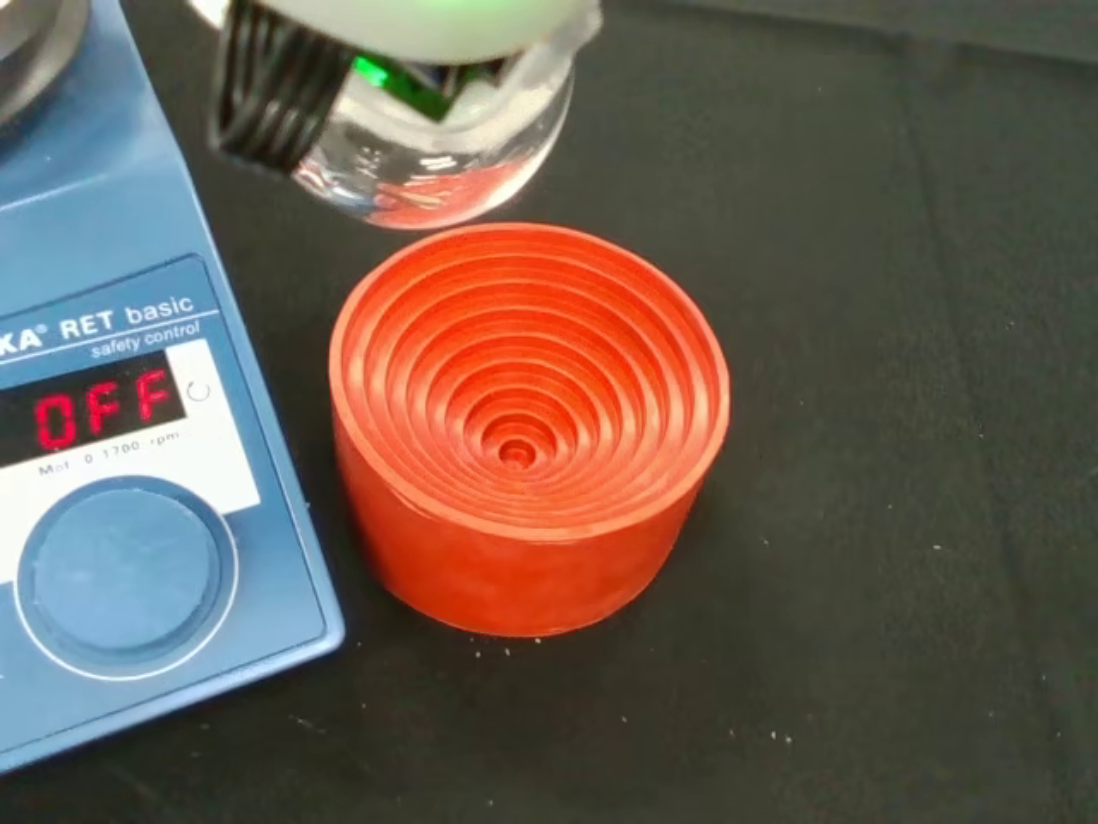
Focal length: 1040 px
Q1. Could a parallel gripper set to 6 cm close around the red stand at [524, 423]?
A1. No

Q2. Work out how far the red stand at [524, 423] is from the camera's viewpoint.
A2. Around 28.3 cm.

